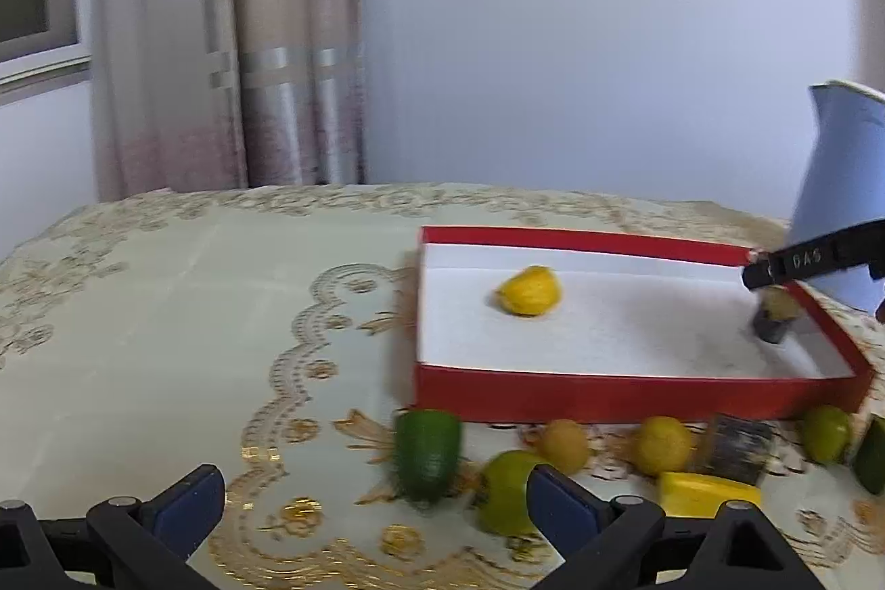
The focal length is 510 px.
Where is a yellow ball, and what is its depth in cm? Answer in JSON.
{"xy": [662, 444], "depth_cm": 20.4}
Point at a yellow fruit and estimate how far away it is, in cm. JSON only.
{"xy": [530, 290], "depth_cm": 31.8}
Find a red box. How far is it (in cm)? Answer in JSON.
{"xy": [639, 390], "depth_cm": 22.5}
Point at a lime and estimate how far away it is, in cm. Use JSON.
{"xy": [507, 490], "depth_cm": 18.5}
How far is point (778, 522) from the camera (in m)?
0.180
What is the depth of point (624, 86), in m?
0.905
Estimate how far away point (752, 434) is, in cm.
18.9
